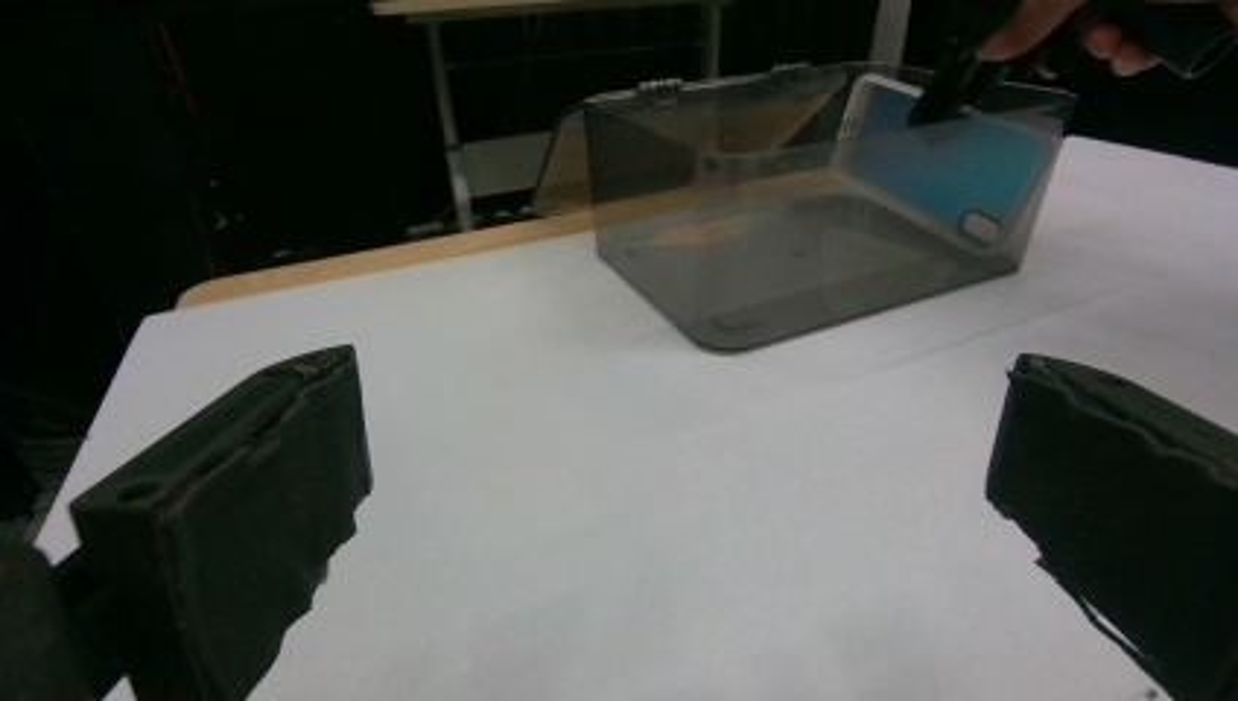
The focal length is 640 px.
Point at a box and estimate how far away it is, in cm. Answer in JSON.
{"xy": [792, 214], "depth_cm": 28.7}
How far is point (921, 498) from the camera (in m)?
0.230
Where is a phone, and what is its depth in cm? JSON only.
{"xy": [953, 170], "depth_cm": 31.5}
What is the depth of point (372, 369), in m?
0.321
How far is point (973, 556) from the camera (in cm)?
20.7
